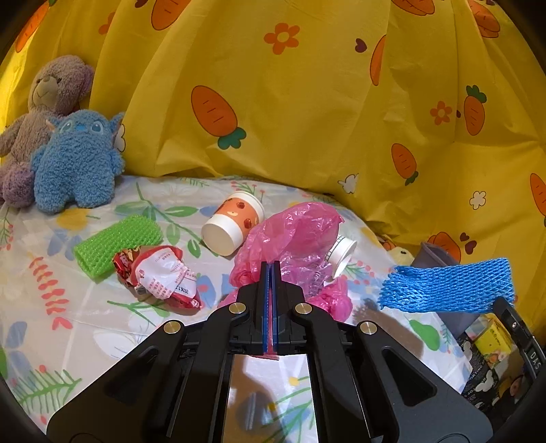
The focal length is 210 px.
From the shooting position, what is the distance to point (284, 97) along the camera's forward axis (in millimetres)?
376

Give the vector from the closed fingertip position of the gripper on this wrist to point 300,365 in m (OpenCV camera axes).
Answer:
(0.031, 0.116, 0.040)

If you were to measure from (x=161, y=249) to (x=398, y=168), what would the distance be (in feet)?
2.14

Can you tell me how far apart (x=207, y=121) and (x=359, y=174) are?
0.38 meters

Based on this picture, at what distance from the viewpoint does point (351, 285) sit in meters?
0.31

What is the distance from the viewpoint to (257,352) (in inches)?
2.61

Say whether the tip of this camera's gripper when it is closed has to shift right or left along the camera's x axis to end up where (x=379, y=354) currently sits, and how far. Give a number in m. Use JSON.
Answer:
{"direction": "right", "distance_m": 0.036}

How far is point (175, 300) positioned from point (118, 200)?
0.23 m

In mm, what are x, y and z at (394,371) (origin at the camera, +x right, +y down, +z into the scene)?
(43, 53, 47)

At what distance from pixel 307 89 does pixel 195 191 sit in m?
0.30

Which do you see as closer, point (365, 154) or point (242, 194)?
point (242, 194)

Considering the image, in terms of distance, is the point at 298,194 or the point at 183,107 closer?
the point at 183,107

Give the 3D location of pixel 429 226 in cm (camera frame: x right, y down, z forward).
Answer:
(55.8, 3.4, 56.9)

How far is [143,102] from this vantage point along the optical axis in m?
0.26

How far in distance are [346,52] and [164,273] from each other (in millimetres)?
456

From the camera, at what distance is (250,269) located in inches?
4.83

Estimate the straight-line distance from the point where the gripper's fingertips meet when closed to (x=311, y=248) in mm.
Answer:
30

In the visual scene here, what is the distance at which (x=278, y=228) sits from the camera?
0.417 ft

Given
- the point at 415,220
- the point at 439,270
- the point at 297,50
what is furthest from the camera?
the point at 415,220

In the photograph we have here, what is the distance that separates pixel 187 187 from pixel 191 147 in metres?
0.09

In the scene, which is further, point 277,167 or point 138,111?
point 277,167

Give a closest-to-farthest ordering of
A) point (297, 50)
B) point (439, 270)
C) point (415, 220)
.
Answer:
point (439, 270)
point (297, 50)
point (415, 220)

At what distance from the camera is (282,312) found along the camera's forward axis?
8.0 cm

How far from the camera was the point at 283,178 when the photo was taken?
1.600ft

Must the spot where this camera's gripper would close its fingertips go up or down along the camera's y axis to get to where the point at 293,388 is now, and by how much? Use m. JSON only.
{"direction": "down", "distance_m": 0.128}

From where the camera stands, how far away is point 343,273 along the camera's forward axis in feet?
1.06

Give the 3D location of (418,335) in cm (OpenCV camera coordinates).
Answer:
(24.0, 19.2, 23.1)
